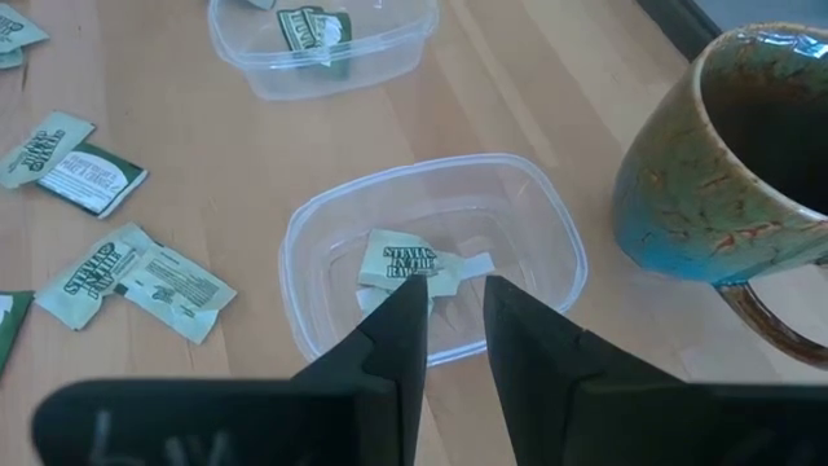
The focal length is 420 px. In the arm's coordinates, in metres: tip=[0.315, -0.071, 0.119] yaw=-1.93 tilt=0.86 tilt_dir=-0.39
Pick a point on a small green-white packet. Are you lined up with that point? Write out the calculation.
Small green-white packet: at (93, 179)
Spot straight below the gripper: (425, 383)
Offset right in the picture ≈ -0.208 m
Offset up in the picture ≈ 0.118 m
Picture right, in the arm's axes = (cos(yaw), sin(yaw)) = (cos(-1.93), sin(-1.93)) = (-0.352, -0.936)
Picture up, in the arm's axes = (-sin(yaw), cos(yaw)) = (0.936, -0.352)
Move = offset right * picture right + offset up * picture up = -0.208 * (-0.352, -0.936) + 0.118 * (0.936, -0.352) = (0.184, 0.153) m
Goal = tip + move = (0.315, -0.071) + (0.184, 0.153) = (0.499, 0.082) m
Distance to move = sqrt(0.184^2 + 0.153^2) = 0.239 m
Lined up (within 0.02 m)? 0.239 >= 0.02, so no
